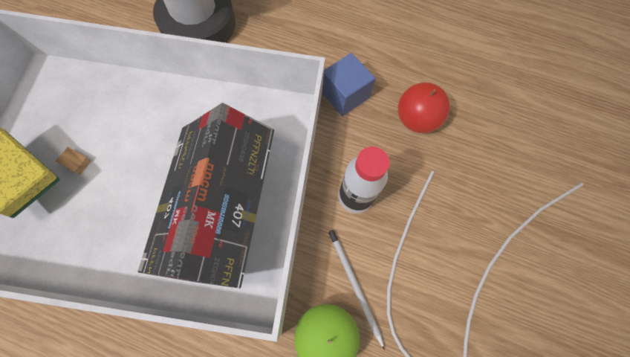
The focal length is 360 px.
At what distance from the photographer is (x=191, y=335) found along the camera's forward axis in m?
0.376

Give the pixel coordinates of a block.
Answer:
(73, 161)

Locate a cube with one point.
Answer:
[347,84]

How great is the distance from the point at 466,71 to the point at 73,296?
555mm

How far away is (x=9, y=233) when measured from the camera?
1.318 feet

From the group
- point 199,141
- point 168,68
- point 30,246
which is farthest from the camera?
point 168,68

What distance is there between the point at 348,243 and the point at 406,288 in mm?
81

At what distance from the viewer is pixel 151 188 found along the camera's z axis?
42.5cm

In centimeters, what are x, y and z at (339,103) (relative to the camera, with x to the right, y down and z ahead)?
(3.1, -9.4, 45.2)

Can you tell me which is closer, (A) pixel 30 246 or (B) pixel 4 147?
(B) pixel 4 147

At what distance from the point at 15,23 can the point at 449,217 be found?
571mm

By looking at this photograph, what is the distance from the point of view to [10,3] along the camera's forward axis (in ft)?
1.680

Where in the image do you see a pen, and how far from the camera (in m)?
(356, 287), 0.391 m

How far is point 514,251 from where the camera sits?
41.7 cm

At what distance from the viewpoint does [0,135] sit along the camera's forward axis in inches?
14.80

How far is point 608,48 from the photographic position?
20.53 inches

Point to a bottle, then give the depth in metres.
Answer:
[364, 180], 0.338 metres

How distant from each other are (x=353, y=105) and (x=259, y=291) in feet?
0.835

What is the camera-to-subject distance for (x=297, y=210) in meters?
0.348

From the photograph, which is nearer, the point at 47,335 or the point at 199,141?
the point at 199,141

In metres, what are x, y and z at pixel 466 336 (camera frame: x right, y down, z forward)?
(0.162, 0.169, 0.382)
